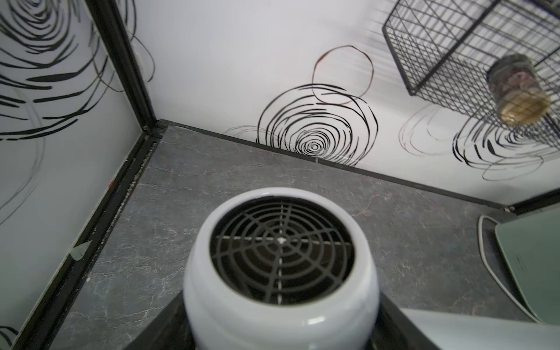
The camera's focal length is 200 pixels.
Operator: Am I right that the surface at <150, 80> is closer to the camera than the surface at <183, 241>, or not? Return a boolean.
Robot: false
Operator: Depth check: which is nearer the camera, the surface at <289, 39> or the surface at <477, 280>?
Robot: surface at <289, 39>
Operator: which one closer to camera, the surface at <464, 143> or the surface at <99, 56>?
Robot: surface at <99, 56>
